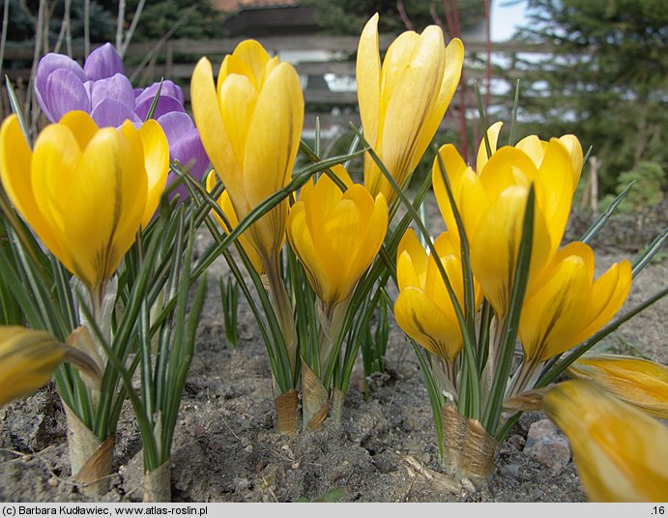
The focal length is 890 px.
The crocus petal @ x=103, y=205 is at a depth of 17 centimetres.
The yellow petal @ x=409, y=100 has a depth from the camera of 19 centimetres.
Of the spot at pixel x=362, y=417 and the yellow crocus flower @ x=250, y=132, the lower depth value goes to the yellow crocus flower @ x=250, y=132.
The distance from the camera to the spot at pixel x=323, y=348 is 22 centimetres.
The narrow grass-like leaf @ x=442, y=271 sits 19 centimetres from the camera.
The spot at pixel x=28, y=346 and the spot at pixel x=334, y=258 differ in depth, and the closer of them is the spot at pixel x=28, y=346.
